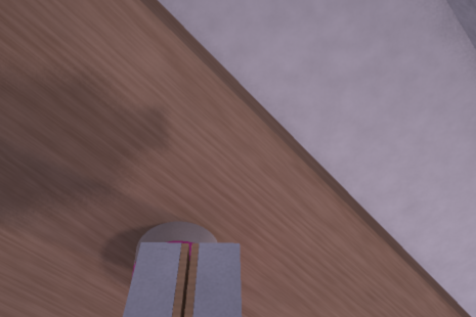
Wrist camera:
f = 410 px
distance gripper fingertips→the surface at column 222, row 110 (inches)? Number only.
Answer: 3.5
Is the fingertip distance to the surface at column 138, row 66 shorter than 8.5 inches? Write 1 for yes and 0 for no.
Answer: 1
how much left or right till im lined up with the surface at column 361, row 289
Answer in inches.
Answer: right by 3.8
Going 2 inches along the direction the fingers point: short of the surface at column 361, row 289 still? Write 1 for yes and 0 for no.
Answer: 1
